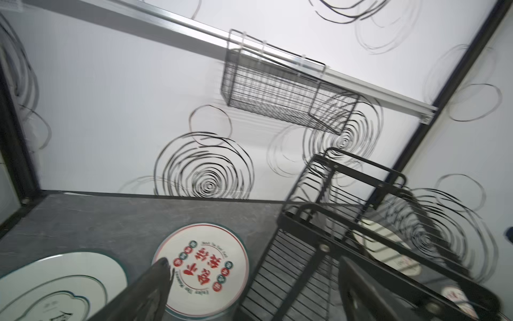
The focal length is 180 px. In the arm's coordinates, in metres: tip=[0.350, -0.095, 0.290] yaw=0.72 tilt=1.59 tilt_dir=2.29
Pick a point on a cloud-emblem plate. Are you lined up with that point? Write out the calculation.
Cloud-emblem plate: at (55, 280)
Where the gripper would land if lowered straight down: below the image
Gap right in the image ≈ -0.262 m
Gap up in the image ≈ 0.133 m
Image right, in the arm's axes = (cos(yaw), sin(yaw)) = (cos(0.72), sin(0.72)) = (0.752, 0.659)
Image up, in the arm's axes = (-sin(yaw), cos(yaw)) = (-0.659, 0.752)
Move = gap right × image right + gap up × image up = -0.262 × (0.752, 0.659) + 0.133 × (-0.659, 0.752) = (-0.285, -0.073) m
Goal = tip + move = (0.350, -0.095) + (-0.285, -0.073) = (0.065, -0.168) m
Distance to move = √((-0.285)² + (-0.073)²) = 0.294 m
Lined up (within 0.02 m)? 0.294 ≥ 0.02, so no
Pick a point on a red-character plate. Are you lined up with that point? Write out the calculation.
Red-character plate: at (205, 267)
Where the gripper would land if lowered straight down: below the image
Gap right in the image ≈ -0.030 m
Gap up in the image ≈ 0.193 m
Image right, in the arm's axes = (cos(yaw), sin(yaw)) = (cos(0.72), sin(0.72)) = (0.752, 0.659)
Image up, in the arm's axes = (-sin(yaw), cos(yaw)) = (-0.659, 0.752)
Move = gap right × image right + gap up × image up = -0.030 × (0.752, 0.659) + 0.193 × (-0.659, 0.752) = (-0.150, 0.125) m
Goal = tip + move = (0.350, -0.095) + (-0.150, 0.125) = (0.200, 0.030) m
Distance to move = √((-0.150)² + 0.125²) = 0.195 m
Lined up (within 0.02 m)? 0.195 ≥ 0.02, so no
